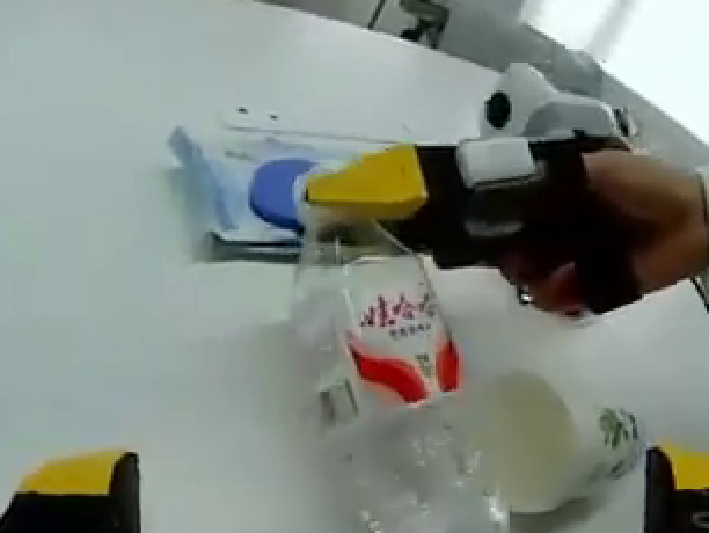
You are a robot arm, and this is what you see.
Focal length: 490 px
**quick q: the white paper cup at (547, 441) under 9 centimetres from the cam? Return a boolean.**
False

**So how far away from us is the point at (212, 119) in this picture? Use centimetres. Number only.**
42.5

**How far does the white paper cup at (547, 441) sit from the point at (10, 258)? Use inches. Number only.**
11.4

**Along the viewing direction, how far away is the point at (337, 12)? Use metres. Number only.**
3.238

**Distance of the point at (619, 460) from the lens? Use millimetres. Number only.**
207

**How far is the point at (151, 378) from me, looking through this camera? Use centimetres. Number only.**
20.7

